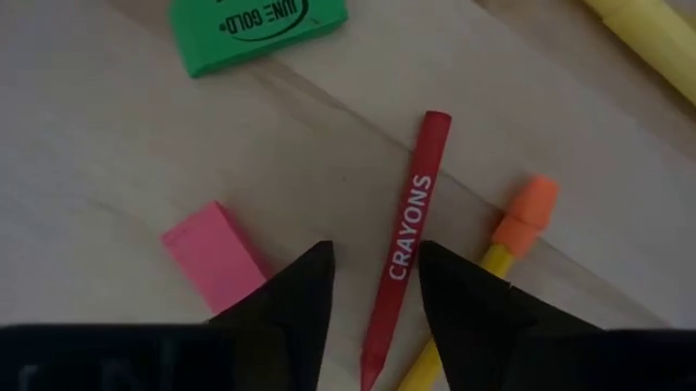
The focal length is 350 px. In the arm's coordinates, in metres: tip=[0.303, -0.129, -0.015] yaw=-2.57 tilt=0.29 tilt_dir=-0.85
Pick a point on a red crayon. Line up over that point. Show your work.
Red crayon: at (408, 244)
Going straight down, the gripper lands at: (382, 259)
Error right in the picture ≈ 0.007 m
Error up in the picture ≈ 0.006 m
Picture right, in the arm's axes = (cos(yaw), sin(yaw)) = (cos(-2.57), sin(-2.57)) = (-0.841, -0.541)
Picture up, in the arm's axes = (-sin(yaw), cos(yaw)) = (0.541, -0.841)
Move = error right × picture right + error up × picture up = 0.007 × (-0.841, -0.541) + 0.006 × (0.541, -0.841) = (-0.003, -0.009) m
Target = tip + move = (0.303, -0.129) + (-0.003, -0.009) = (0.300, -0.138) m
Length of the move = √((-0.003)² + (-0.009)²) = 0.009 m
Lined up to begin with (within 0.02 m)? 0.009 < 0.02, so yes
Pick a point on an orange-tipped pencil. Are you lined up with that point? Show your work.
Orange-tipped pencil: at (502, 244)
Going straight down, the gripper lands at: (382, 259)
Error right in the picture ≈ 0.035 m
Error up in the picture ≈ 0.005 m
Picture right, in the arm's axes = (cos(yaw), sin(yaw)) = (cos(-2.57), sin(-2.57)) = (-0.841, -0.541)
Picture up, in the arm's axes = (-sin(yaw), cos(yaw)) = (0.541, -0.841)
Move = error right × picture right + error up × picture up = 0.035 × (-0.841, -0.541) + 0.005 × (0.541, -0.841) = (-0.027, -0.023) m
Target = tip + move = (0.303, -0.129) + (-0.027, -0.023) = (0.276, -0.152) m
Length of the move = √((-0.027)² + (-0.023)²) = 0.035 m
Lined up (within 0.02 m)? 0.035 ≥ 0.02, so no
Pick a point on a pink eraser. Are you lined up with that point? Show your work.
Pink eraser: at (213, 255)
Going straight down, the gripper lands at: (382, 259)
Error right in the picture ≈ -0.049 m
Error up in the picture ≈ 0.003 m
Picture right, in the arm's axes = (cos(yaw), sin(yaw)) = (cos(-2.57), sin(-2.57)) = (-0.841, -0.541)
Picture up, in the arm's axes = (-sin(yaw), cos(yaw)) = (0.541, -0.841)
Move = error right × picture right + error up × picture up = -0.049 × (-0.841, -0.541) + 0.003 × (0.541, -0.841) = (0.043, 0.024) m
Target = tip + move = (0.303, -0.129) + (0.043, 0.024) = (0.346, -0.105) m
Length of the move = √(0.043² + 0.024²) = 0.049 m
Lined up (within 0.02 m)? 0.049 ≥ 0.02, so no
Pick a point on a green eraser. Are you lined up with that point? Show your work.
Green eraser: at (258, 26)
Going straight down, the gripper lands at: (382, 259)
Error right in the picture ≈ -0.034 m
Error up in the picture ≈ 0.067 m
Picture right, in the arm's axes = (cos(yaw), sin(yaw)) = (cos(-2.57), sin(-2.57)) = (-0.841, -0.541)
Picture up, in the arm's axes = (-sin(yaw), cos(yaw)) = (0.541, -0.841)
Move = error right × picture right + error up × picture up = -0.034 × (-0.841, -0.541) + 0.067 × (0.541, -0.841) = (0.065, -0.038) m
Target = tip + move = (0.303, -0.129) + (0.065, -0.038) = (0.368, -0.167) m
Length of the move = √(0.065² + (-0.038)²) = 0.075 m
Lined up (within 0.02 m)? 0.075 ≥ 0.02, so no
